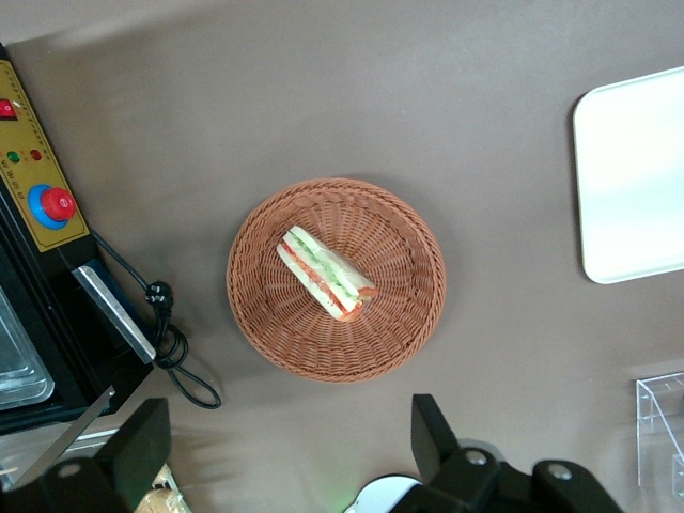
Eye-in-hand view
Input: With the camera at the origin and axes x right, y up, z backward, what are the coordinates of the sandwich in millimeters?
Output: [-2, -35, -495]
